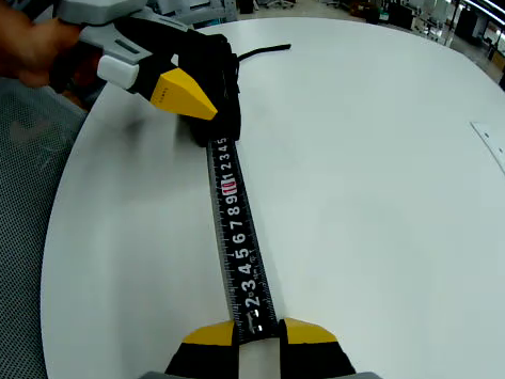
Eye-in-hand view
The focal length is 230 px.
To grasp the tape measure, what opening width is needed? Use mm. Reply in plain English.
The estimated width of the tape measure is 22 mm.
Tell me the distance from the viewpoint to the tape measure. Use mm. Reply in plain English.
The z-distance from the camera to the tape measure is 115 mm.
